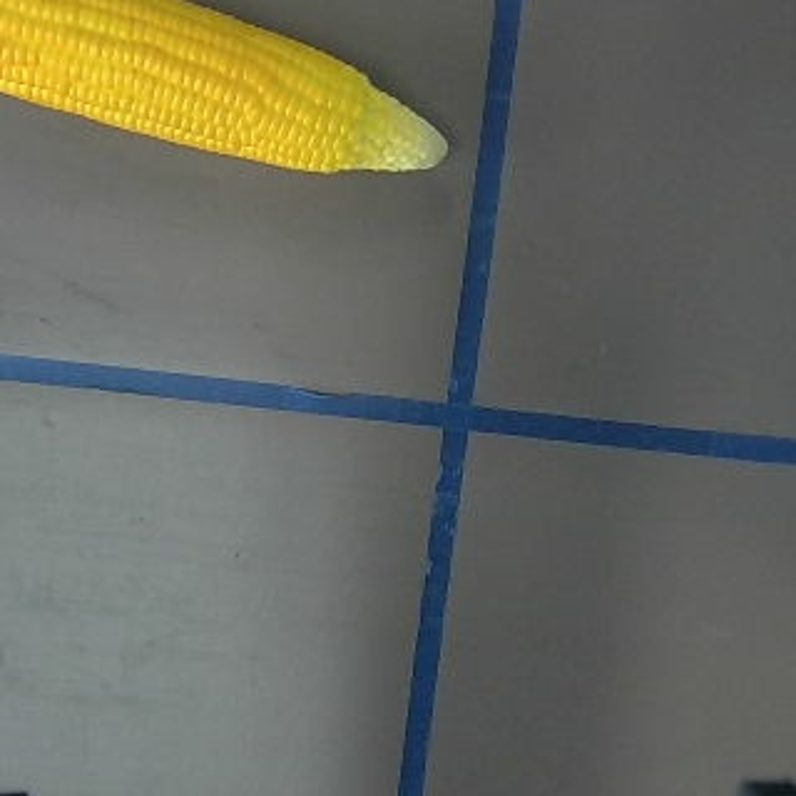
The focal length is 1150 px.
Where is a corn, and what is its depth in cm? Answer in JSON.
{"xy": [48, 31], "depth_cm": 38.6}
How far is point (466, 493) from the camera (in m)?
0.444
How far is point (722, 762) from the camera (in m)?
0.451
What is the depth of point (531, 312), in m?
0.436
